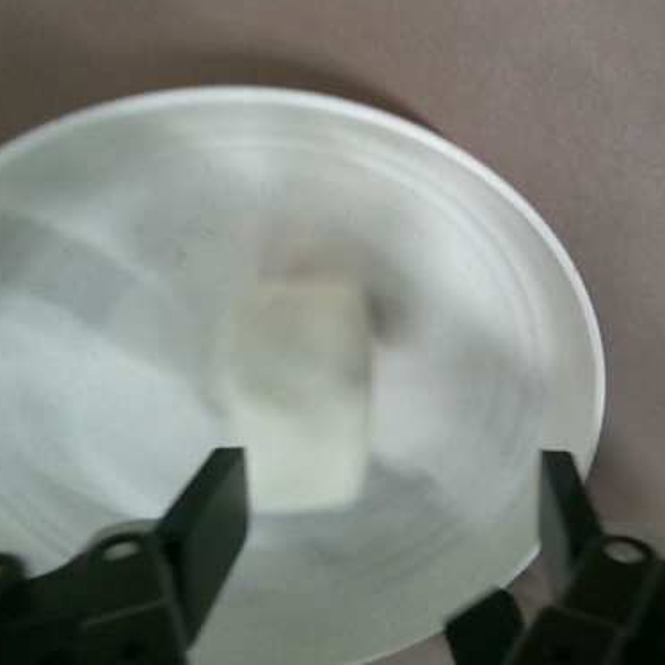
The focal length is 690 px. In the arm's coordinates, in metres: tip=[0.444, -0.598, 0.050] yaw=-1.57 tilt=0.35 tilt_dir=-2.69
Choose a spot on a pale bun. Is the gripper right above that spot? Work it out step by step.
Pale bun: at (301, 388)
Spot straight below the gripper: (378, 420)
Gap right in the image ~ -0.020 m
Gap up in the image ~ 0.014 m
Image right, in the arm's axes = (cos(yaw), sin(yaw)) = (cos(-1.57), sin(-1.57)) = (0.001, -1.000)
Image up, in the arm's axes = (-sin(yaw), cos(yaw)) = (1.000, 0.001)
Move = gap right * image right + gap up * image up = -0.020 * (0.001, -1.000) + 0.014 * (1.000, 0.001) = (0.014, 0.020) m
New position = tip + move = (0.444, -0.598) + (0.014, 0.020) = (0.458, -0.578) m
Distance to move = sqrt(0.014**2 + 0.020**2) = 0.024 m
Lined up (within 0.02 m)? 0.024 >= 0.02, so no
